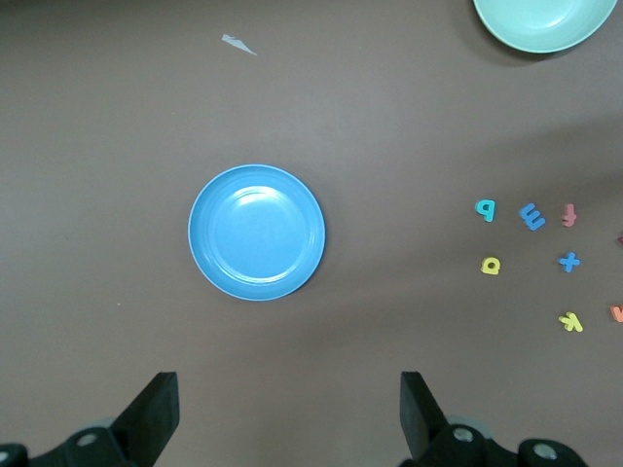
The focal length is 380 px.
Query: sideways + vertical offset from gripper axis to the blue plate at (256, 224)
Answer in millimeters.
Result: left: 77 mm, then up: 47 mm
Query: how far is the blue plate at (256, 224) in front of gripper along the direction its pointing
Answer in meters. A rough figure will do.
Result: around 0.40 m
